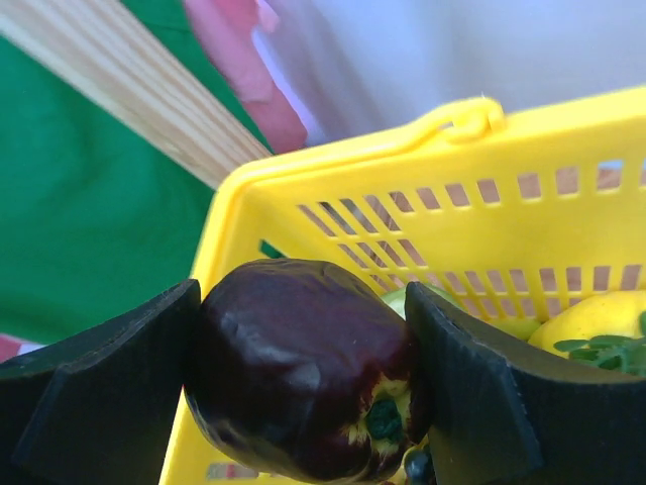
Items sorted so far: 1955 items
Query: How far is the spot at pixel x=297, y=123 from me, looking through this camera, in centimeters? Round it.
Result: 48
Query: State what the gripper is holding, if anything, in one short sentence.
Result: The gripper is holding a shiny dark purple object with a green stem-like spot.
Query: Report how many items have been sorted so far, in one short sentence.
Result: 1955 items have been sorted so far.
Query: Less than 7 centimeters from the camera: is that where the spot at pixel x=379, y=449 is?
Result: No
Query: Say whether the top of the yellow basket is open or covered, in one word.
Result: Open
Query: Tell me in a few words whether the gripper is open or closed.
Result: Closed around an object
